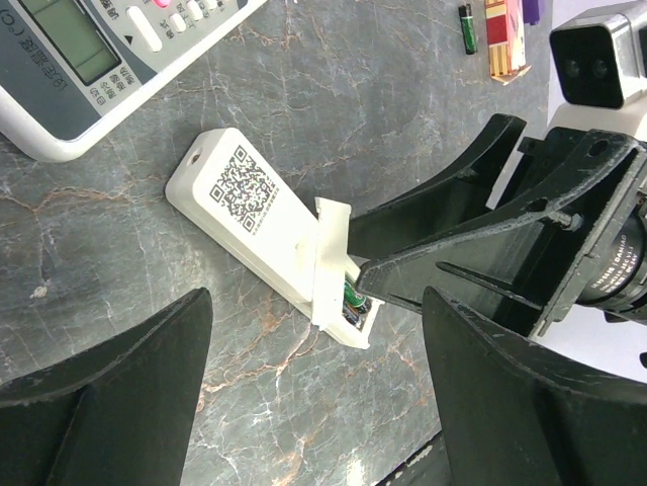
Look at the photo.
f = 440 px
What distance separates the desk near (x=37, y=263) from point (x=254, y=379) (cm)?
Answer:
Best guess: 11.2 centimeters.
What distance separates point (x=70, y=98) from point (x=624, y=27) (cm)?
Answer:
Best guess: 22.1 centimeters.
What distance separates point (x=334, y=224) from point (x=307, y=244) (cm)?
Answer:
Best guess: 2.1 centimeters.
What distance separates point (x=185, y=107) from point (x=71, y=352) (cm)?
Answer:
Best guess: 10.0 centimeters.
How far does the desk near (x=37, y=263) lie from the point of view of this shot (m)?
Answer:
It's roughly 0.135 meters from the lens.
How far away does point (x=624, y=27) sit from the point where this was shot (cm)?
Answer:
19.0 centimeters from the camera.
